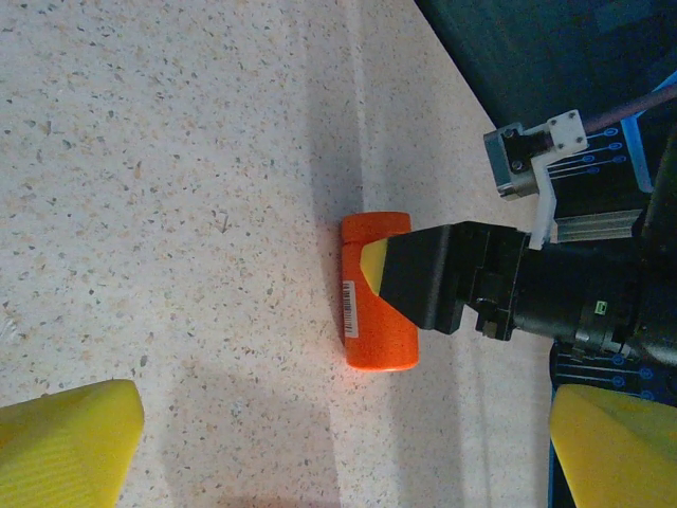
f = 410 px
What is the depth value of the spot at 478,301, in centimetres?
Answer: The spot at 478,301 lies at roughly 23.5 cm from the camera.
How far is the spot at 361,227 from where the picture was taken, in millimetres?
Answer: Seen from the camera, the spot at 361,227 lies at a depth of 288 mm.
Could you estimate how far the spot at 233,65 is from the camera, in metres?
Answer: The camera sees the spot at 233,65 at a depth of 0.252 m.
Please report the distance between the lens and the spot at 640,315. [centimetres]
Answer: The spot at 640,315 is at a depth of 20.4 cm.
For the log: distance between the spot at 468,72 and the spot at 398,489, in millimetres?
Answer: The direct distance between the spot at 468,72 and the spot at 398,489 works out to 487 mm.
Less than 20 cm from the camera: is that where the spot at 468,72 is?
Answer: nope
